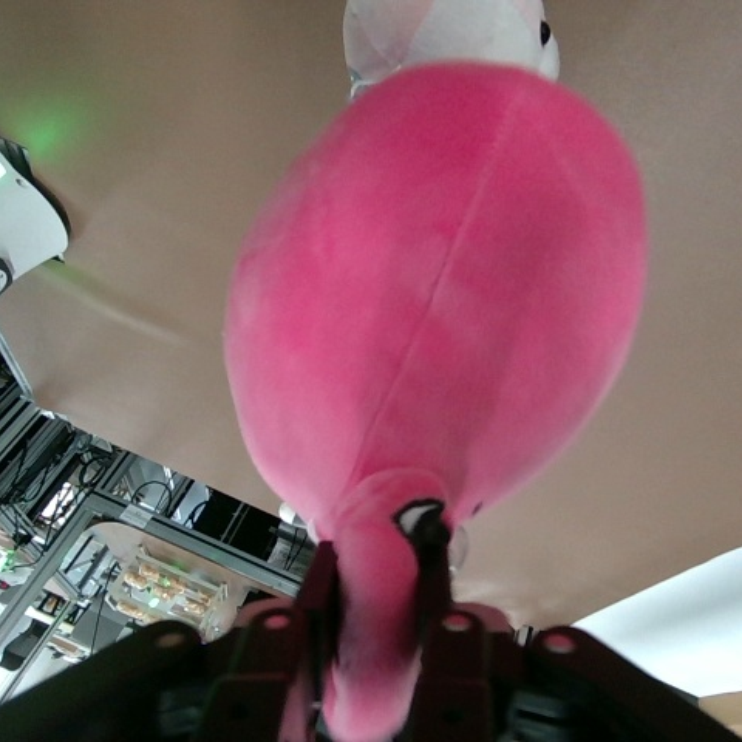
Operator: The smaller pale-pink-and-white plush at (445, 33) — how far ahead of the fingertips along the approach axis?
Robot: That'd be 3.7 in.
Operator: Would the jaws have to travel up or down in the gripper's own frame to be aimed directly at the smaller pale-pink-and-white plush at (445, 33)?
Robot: Shift up.
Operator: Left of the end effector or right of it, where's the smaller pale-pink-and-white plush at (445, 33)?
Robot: Going by the photo, right.
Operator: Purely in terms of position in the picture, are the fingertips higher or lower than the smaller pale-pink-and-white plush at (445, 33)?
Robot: In the picture, the fingertips appear lower than the smaller pale-pink-and-white plush at (445, 33).
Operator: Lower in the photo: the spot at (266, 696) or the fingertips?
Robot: The spot at (266, 696) is lower in the photo.
